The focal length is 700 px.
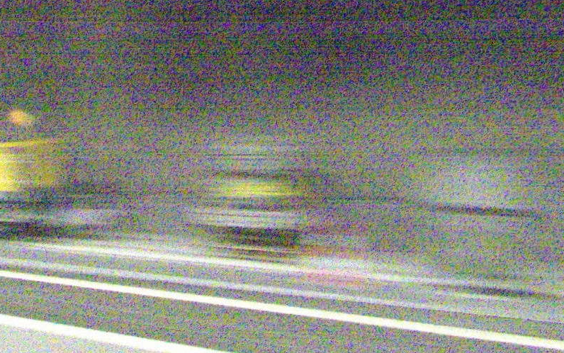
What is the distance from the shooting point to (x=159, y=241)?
11.0 m

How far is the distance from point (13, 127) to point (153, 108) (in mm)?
3562

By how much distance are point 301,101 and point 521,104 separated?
3182mm

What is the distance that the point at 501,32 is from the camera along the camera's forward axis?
9628 millimetres

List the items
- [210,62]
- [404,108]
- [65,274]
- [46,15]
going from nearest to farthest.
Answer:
[65,274], [404,108], [210,62], [46,15]

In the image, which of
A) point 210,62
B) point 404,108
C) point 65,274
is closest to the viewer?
point 65,274

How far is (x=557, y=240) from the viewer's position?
7642 mm

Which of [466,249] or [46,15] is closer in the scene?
[466,249]

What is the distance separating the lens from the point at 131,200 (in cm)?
1243

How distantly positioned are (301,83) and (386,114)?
1.42 metres

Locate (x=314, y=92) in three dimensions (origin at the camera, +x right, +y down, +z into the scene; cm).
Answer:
(48, -126, 1092)

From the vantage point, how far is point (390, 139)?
1050 centimetres

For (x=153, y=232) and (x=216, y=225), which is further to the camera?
(x=153, y=232)

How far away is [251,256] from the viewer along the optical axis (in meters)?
9.69

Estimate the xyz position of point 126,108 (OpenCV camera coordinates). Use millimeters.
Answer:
(-2868, -1200, 12516)

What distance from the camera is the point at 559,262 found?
30.5ft

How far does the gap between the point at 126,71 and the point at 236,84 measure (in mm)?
2264

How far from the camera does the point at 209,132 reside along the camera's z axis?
11.8 metres

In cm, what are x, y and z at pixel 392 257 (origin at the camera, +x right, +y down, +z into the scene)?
(145, 104, 961)

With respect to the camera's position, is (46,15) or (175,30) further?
(46,15)

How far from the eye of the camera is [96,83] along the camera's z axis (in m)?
12.7

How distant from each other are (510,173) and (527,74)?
102 inches

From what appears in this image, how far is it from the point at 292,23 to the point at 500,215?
453 centimetres
